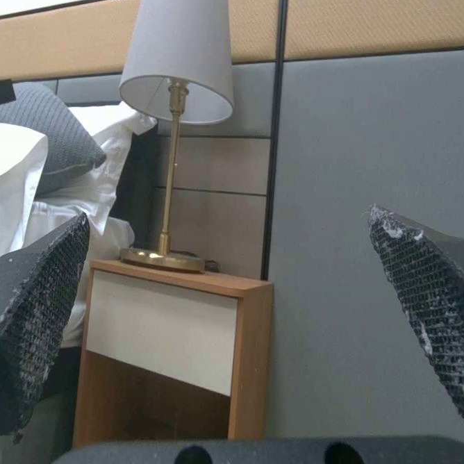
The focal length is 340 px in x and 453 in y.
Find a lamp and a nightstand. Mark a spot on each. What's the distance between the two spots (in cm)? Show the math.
Lamp: at (176, 55), depth: about 82.9 cm
Nightstand: at (171, 353), depth: about 69.9 cm
Difference across the image: about 50.8 cm
Depth difference = 82.9 - 69.9 = 13.0 cm
Distance = sqrt(difference across the image^2 + depth difference^2) = sqrt(50.8^2 + 13.0^2) = 52.4 cm
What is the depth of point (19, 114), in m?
0.699
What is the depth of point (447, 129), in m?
0.780
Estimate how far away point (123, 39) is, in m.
1.238
